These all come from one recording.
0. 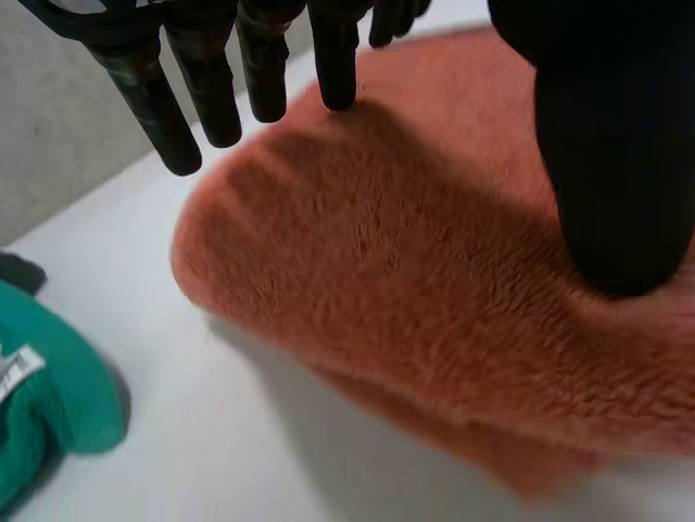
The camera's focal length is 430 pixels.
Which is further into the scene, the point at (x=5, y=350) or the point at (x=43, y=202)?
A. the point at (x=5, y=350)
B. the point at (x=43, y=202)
B.
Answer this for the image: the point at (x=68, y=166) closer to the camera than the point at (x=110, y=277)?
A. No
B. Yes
A.
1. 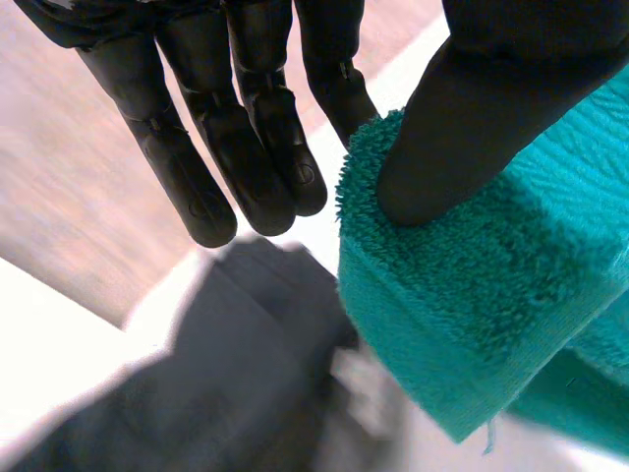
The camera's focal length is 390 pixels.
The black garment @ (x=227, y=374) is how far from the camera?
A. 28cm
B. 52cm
A.
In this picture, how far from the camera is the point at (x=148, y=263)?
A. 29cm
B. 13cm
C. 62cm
C.
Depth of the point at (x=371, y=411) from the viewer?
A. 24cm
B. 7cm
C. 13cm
A.
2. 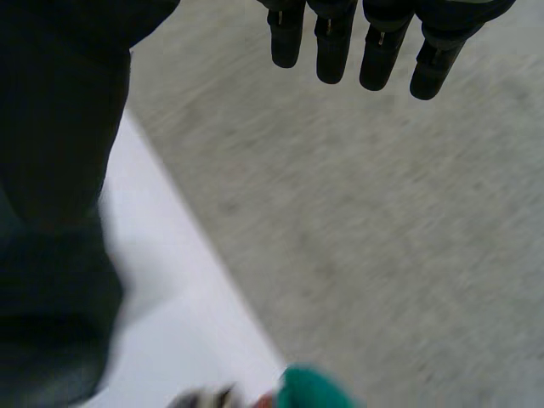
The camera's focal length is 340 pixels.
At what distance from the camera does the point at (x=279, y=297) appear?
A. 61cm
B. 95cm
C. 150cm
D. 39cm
A.
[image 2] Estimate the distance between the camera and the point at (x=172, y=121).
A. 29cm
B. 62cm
B.
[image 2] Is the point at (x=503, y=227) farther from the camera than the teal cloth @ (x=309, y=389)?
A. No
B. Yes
B.
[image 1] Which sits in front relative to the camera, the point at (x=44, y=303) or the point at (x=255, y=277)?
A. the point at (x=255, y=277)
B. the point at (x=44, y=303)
A.
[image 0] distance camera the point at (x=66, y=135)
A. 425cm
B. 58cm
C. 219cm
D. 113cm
B.
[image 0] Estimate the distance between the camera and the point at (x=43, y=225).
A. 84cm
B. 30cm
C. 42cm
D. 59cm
D.
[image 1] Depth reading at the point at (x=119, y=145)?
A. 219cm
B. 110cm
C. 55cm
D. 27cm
C.
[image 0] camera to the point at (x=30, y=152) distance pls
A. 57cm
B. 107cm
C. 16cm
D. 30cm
A.
